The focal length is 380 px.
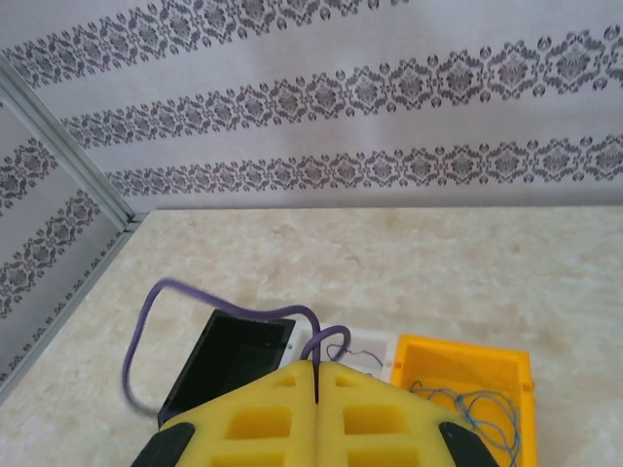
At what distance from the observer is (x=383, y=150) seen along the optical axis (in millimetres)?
583

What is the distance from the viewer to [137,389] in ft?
1.790

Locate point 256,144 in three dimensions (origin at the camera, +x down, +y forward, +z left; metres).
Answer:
(-0.158, 0.650, 0.094)

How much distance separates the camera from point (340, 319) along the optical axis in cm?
52.7

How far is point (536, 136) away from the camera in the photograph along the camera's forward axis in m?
0.496

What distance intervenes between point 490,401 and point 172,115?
62.7 cm

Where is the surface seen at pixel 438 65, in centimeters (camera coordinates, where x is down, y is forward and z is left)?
(-21.2, 46.8, -15.6)

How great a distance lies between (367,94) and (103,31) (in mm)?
411

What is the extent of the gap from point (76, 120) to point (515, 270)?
80.8 centimetres

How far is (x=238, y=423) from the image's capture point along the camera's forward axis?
0.070 metres

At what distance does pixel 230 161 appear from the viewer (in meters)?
0.698

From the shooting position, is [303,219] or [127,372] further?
[303,219]

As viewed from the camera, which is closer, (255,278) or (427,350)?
(427,350)

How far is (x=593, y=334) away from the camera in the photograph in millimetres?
417

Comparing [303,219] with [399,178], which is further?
[303,219]

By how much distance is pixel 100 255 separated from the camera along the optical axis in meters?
0.874

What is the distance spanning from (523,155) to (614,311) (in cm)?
22.4

